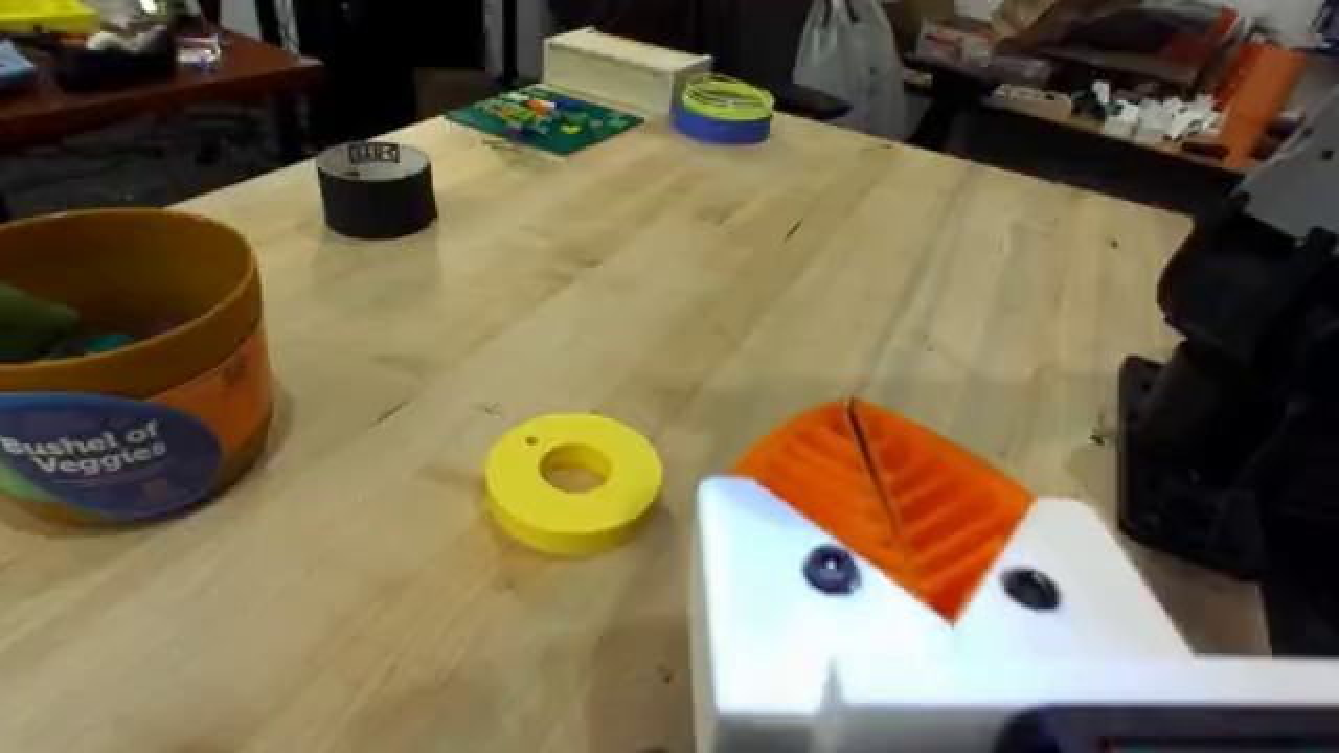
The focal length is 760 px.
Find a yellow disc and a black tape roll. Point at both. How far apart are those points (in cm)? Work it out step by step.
Yellow disc: at (559, 521), depth ≈ 35.8 cm
Black tape roll: at (373, 174), depth ≈ 58.5 cm
Difference in the image plane ≈ 28.5 cm
Depth difference = 58.5 - 35.8 = 22.7 cm
Total distance = sqrt(difference in the image plane^2 + depth difference^2) = sqrt(28.5^2 + 22.7^2) = 36.4 cm
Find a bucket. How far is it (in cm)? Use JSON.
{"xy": [137, 419], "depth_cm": 31.1}
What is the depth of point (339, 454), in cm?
40.0
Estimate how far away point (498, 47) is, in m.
2.669
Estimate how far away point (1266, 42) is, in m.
1.559
